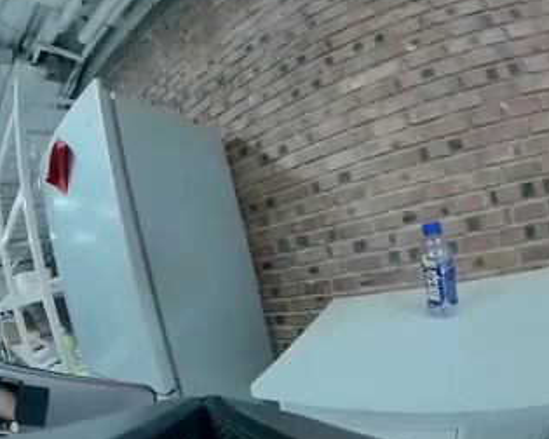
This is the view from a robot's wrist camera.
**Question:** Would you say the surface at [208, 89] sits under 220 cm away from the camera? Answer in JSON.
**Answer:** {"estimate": true}

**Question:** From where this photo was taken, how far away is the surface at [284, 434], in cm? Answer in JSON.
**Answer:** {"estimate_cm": 6.6}

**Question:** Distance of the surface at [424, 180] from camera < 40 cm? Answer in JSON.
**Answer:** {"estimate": false}

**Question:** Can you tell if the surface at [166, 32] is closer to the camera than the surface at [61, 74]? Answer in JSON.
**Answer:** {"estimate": true}

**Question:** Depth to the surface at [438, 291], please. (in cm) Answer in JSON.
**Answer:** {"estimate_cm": 54.1}

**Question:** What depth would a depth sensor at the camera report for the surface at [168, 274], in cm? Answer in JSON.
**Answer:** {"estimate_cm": 62.1}

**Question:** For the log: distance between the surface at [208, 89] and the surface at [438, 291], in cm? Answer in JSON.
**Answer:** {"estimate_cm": 115.1}

